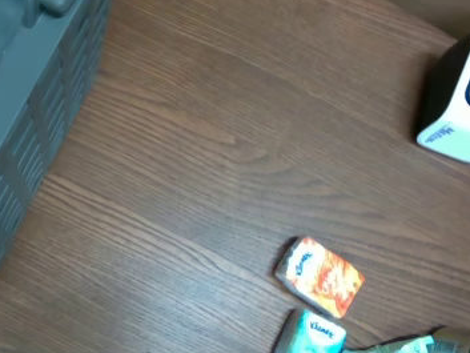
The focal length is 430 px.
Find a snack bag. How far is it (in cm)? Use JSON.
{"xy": [318, 276], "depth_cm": 42.2}
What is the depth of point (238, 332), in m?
0.430
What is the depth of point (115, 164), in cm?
43.7
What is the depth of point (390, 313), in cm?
45.9
